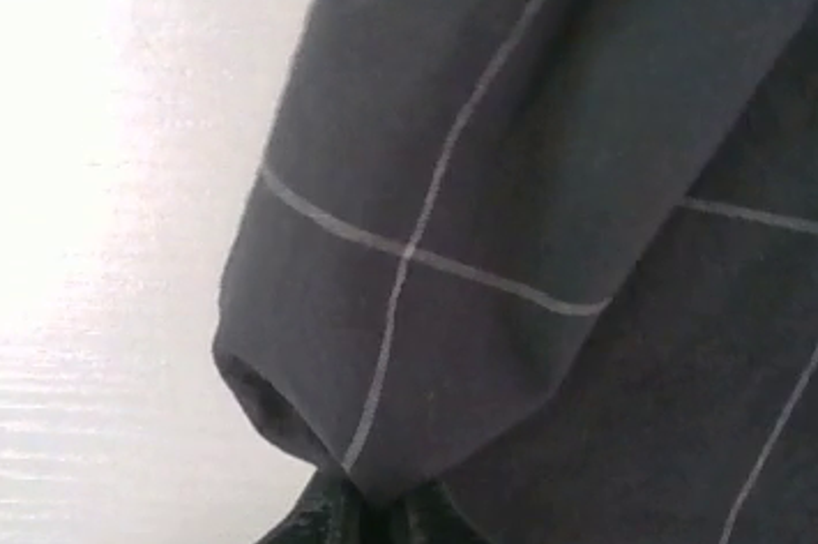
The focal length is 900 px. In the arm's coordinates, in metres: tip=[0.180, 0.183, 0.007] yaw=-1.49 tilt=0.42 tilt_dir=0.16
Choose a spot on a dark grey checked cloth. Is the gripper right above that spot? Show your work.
Dark grey checked cloth: pixel (678, 227)
Spot straight below the gripper: (373, 454)
Offset right in the picture ≈ 0.044 m
Offset up in the picture ≈ 0.042 m
Picture right, in the arm's axes = (cos(yaw), sin(yaw)) = (cos(-1.49), sin(-1.49)) = (0.081, -0.997)
Picture up, in the arm's axes = (-sin(yaw), cos(yaw)) = (0.997, 0.081)
Move = offset right · picture right + offset up · picture up = 0.044 · (0.081, -0.997) + 0.042 · (0.997, 0.081) = (0.045, -0.040) m
Target = tip + move = (0.180, 0.183) + (0.045, -0.040) = (0.225, 0.143) m
Distance to move = √(0.045² + (-0.040)²) = 0.060 m
Lined up (within 0.02 m)? 0.060 ≥ 0.02, so no
